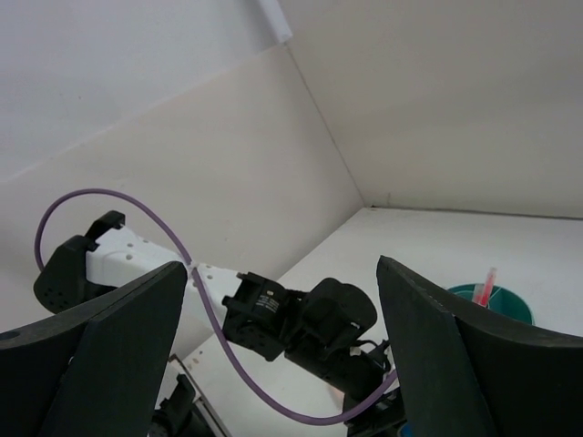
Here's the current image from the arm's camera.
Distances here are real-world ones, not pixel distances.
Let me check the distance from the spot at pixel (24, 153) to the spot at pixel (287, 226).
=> 65 cm.
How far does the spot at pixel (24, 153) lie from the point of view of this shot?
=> 74 cm.
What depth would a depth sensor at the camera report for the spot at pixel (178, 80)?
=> 89 cm.
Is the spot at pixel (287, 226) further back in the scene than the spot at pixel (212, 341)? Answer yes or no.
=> Yes.
